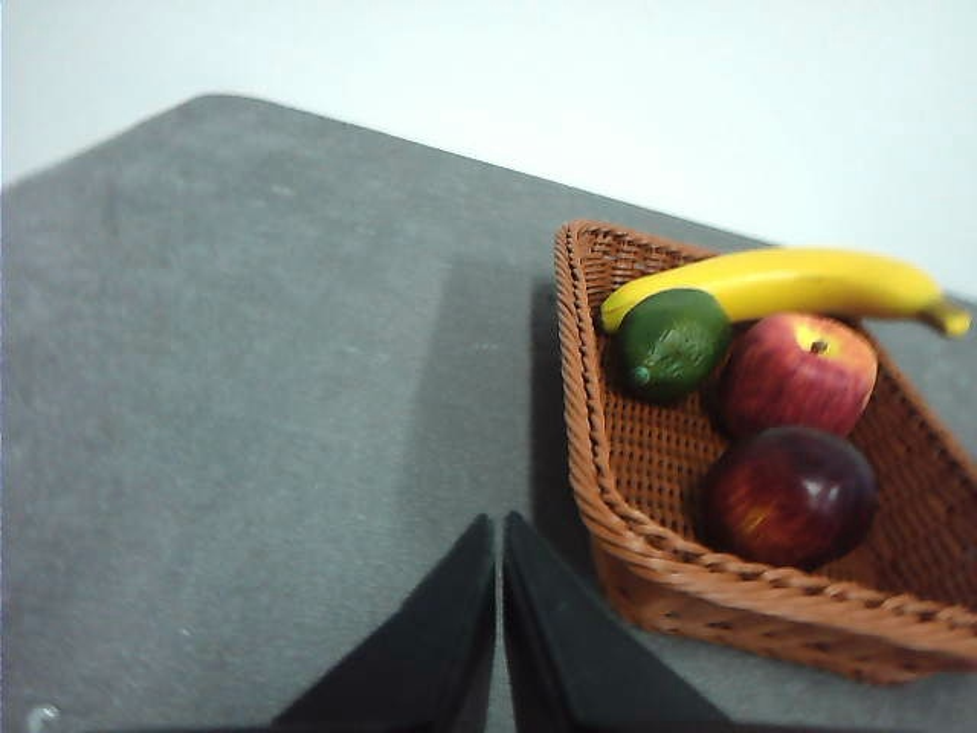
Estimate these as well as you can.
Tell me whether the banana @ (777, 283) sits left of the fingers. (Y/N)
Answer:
N.
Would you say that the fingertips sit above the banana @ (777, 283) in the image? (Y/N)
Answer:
N.
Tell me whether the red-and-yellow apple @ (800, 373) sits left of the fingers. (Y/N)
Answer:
N.
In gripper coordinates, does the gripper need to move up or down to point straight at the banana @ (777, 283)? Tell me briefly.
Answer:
The gripper should go down.
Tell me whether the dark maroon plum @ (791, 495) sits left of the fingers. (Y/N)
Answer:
N.
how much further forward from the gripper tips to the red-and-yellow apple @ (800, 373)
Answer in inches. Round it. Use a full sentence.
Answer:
The gripper's remaining advance to be level with the red-and-yellow apple @ (800, 373) is 8 in.
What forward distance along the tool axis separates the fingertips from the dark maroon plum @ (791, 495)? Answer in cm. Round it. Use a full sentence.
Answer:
The approach depth from the fingertips to the dark maroon plum @ (791, 495) is about 13 cm.
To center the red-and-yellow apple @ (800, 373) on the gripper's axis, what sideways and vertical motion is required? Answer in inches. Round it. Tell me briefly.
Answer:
Move 6 in to the right and 2 in down.
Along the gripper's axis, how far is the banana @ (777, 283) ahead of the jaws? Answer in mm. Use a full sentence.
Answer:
The forward distance from the fingertips along the gripper's axis to the banana @ (777, 283) is 299 mm.
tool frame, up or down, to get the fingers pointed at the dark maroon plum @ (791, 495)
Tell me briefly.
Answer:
The gripper should go down.
